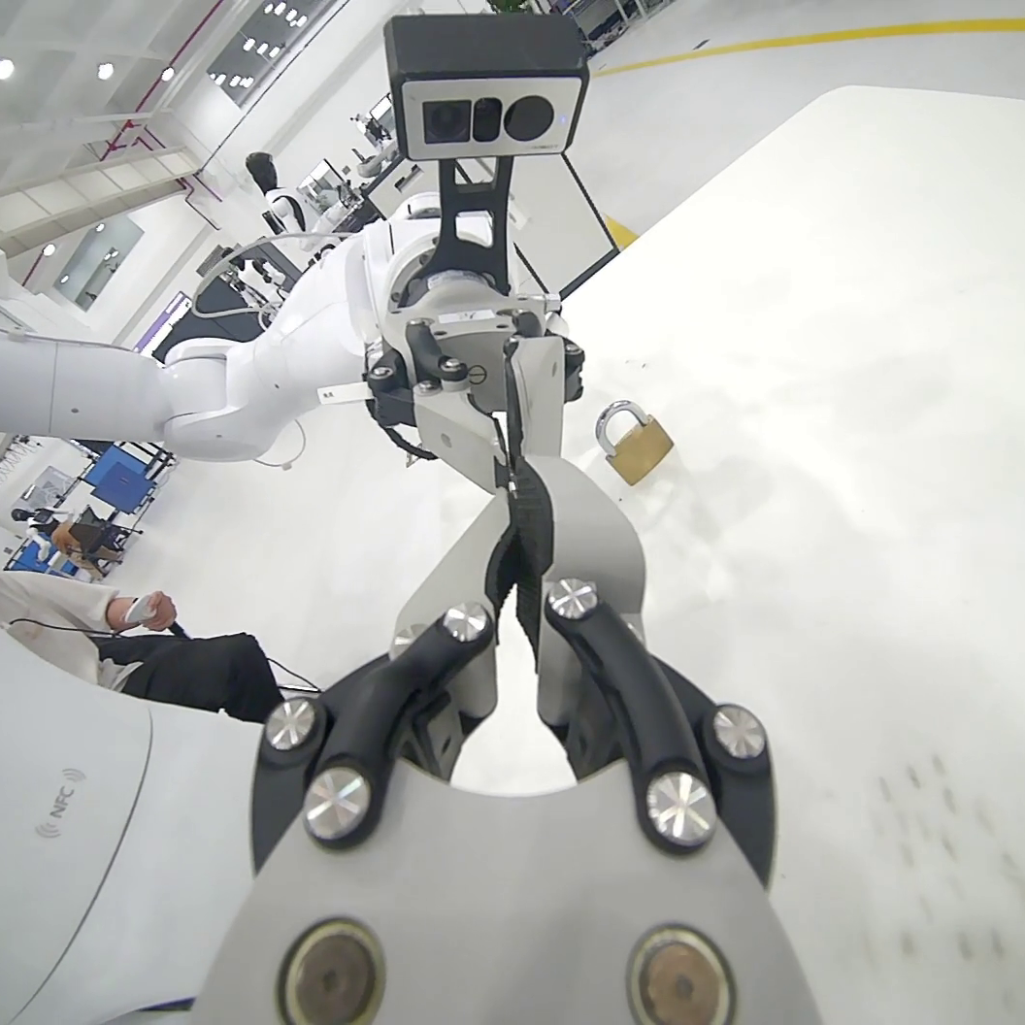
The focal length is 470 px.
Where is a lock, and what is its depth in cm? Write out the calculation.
Pixel: (638, 447)
Edges: (607, 459), (652, 417)
Size in the image = √((652 - 607)² + (459 - 417)²) = 62 px
True size ≈ 4.2 cm
Depth = focal length × true size / size in the image = 470 × 4.2 / 62 = 31.8 cm
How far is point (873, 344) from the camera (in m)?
0.277
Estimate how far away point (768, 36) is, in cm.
264.7
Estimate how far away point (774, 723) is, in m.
0.199
